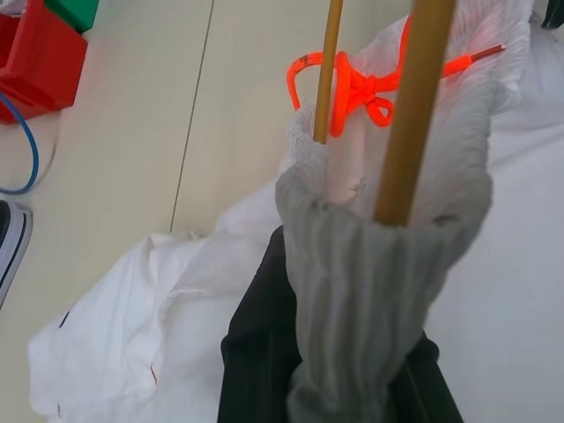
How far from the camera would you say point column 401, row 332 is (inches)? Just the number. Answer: 2.5
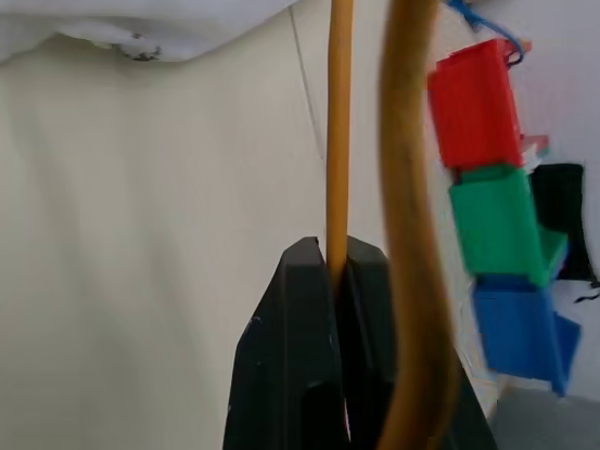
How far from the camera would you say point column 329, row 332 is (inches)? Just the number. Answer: 2.5
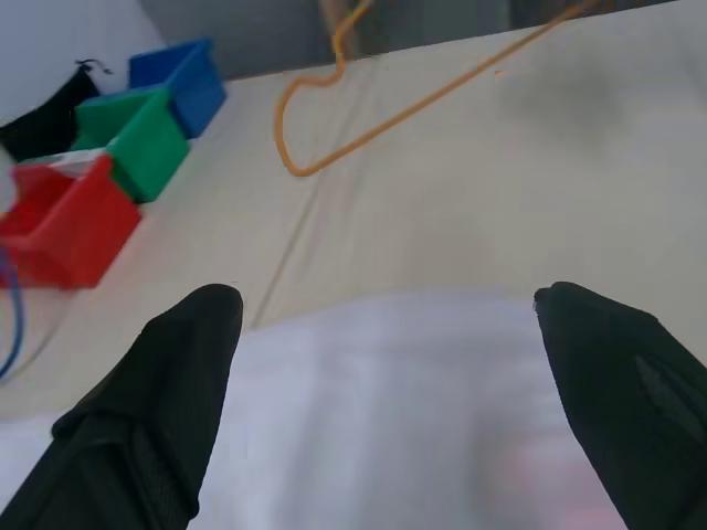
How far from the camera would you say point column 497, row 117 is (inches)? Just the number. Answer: 15.5
